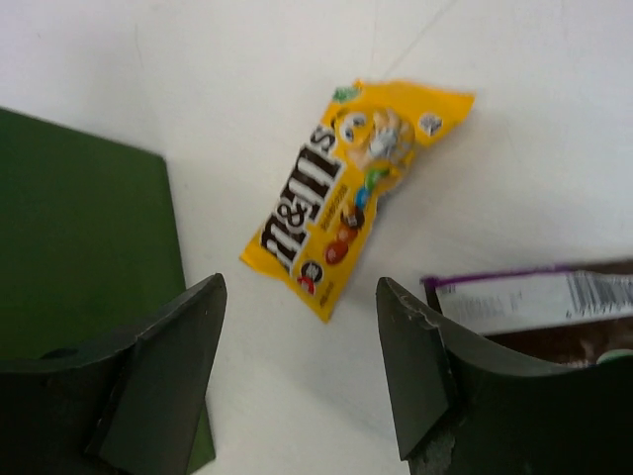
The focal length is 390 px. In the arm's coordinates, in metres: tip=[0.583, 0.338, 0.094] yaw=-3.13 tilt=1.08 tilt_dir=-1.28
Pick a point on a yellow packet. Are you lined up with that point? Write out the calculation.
Yellow packet: at (346, 193)
Where the gripper would land if lowered vertically: (361, 288)
Error right in the image ≈ 0.006 m (measured parallel to the ground, though from here the point appears left of the landing spot)
Error up in the image ≈ 0.043 m
Image right, in the arm's axes = (cos(yaw), sin(yaw)) = (cos(-3.13), sin(-3.13)) = (-1.000, -0.012)
Image up, in the arm's axes = (-sin(yaw), cos(yaw)) = (0.012, -1.000)
Move = error right × image right + error up × image up = 0.006 × (-1.000, -0.012) + 0.043 × (0.012, -1.000) = (-0.005, -0.043) m
New position = tip + move = (0.583, 0.338) + (-0.005, -0.043) = (0.578, 0.295) m
Length of the move = √((-0.005)² + (-0.043)²) = 0.043 m
Lined up (within 0.02 m)? 0.043 ≥ 0.02, so no
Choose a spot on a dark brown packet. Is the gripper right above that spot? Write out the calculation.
Dark brown packet: at (554, 312)
Where the gripper would land if lowered vertically: (361, 288)
Error right in the image ≈ 0.086 m
Error up in the image ≈ -0.008 m
Image right, in the arm's axes = (cos(yaw), sin(yaw)) = (cos(-3.13), sin(-3.13)) = (-1.000, -0.012)
Image up, in the arm's axes = (-sin(yaw), cos(yaw)) = (0.012, -1.000)
Move = error right × image right + error up × image up = 0.086 × (-1.000, -0.012) + (-0.008) × (0.012, -1.000) = (-0.086, 0.007) m
New position = tip + move = (0.583, 0.338) + (-0.086, 0.007) = (0.497, 0.345) m
Length of the move = √((-0.086)² + 0.007²) = 0.086 m
Lined up (within 0.02 m)? 0.086 ≥ 0.02, so no
